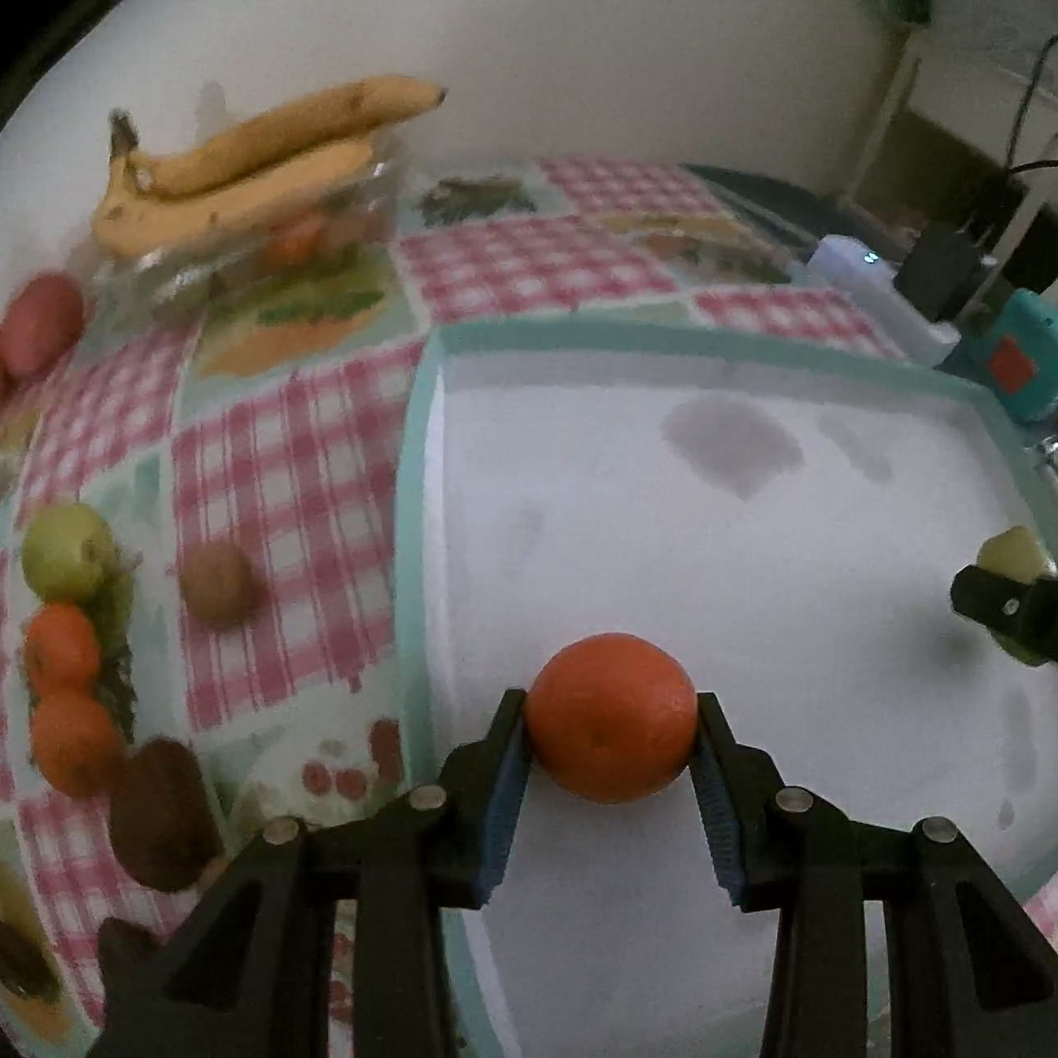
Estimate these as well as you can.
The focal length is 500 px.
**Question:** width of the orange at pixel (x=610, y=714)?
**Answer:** 1.5 inches.

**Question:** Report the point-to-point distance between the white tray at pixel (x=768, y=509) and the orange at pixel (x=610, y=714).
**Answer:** 4.3 inches.

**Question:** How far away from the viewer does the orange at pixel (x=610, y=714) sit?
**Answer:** 3.9 inches.

